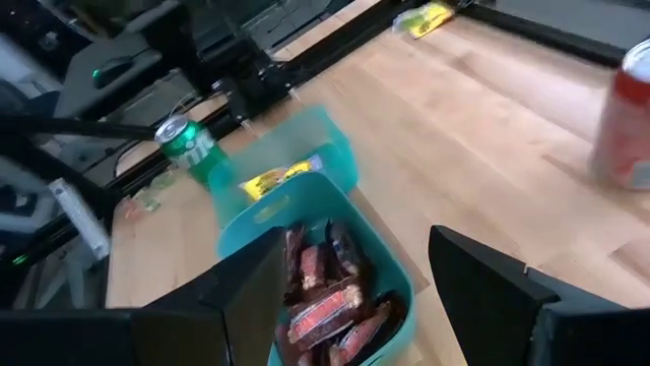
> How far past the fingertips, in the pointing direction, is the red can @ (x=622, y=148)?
~6.5 in
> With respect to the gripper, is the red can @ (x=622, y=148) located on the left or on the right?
Right
